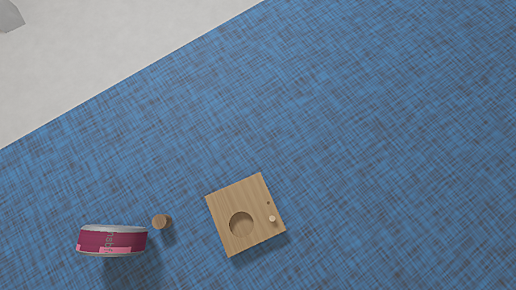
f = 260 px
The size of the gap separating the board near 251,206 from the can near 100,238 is 9 centimeters.
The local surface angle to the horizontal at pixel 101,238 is 7 degrees.
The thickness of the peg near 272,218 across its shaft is 1 centimeter.
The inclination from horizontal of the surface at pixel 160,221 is 1 degree.
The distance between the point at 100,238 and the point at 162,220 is 8 centimeters.
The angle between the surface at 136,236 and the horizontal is 67 degrees.
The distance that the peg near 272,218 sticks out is 1 centimeter.
